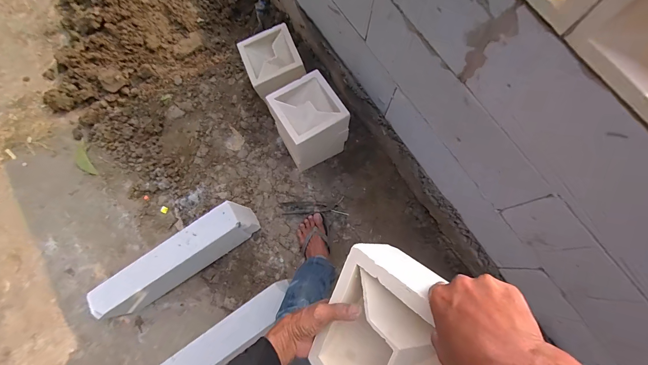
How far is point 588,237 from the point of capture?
538 mm

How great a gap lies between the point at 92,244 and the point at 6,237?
361 millimetres

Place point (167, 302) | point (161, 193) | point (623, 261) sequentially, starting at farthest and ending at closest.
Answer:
1. point (161, 193)
2. point (167, 302)
3. point (623, 261)

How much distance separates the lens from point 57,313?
3.573 feet

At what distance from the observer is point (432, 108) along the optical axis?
736 millimetres

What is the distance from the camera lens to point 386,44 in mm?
766

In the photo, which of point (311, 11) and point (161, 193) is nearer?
point (311, 11)

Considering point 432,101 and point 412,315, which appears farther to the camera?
point 432,101

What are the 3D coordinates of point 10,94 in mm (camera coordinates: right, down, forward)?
(-1327, -373, 1263)

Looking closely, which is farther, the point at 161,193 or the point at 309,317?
the point at 161,193

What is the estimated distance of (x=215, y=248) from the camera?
3.518ft

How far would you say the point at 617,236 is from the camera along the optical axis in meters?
0.496

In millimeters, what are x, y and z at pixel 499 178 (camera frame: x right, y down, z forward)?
(398, -9, 679)

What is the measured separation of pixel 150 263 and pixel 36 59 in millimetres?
1073

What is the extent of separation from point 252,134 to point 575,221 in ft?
3.429

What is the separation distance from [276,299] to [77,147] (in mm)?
1085

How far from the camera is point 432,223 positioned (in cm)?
106.8

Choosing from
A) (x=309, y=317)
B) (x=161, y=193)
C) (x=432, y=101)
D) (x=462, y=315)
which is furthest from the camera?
(x=161, y=193)

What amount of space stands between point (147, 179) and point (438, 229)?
118.9cm

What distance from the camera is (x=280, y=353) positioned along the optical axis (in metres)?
0.428

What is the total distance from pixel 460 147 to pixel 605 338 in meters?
0.512

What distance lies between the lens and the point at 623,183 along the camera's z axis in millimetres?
464

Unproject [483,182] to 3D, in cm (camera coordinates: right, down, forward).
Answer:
(38.7, 0.1, 72.7)
